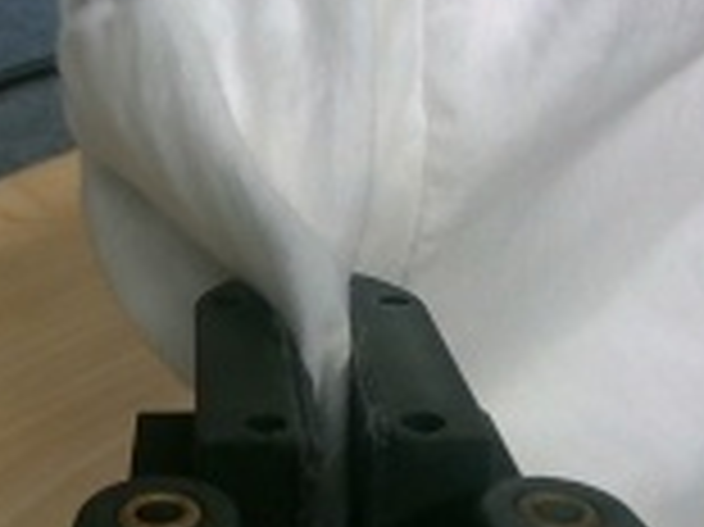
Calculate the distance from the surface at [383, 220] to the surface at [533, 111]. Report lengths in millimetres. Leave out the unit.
24
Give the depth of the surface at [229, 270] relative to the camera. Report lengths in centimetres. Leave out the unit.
11.2
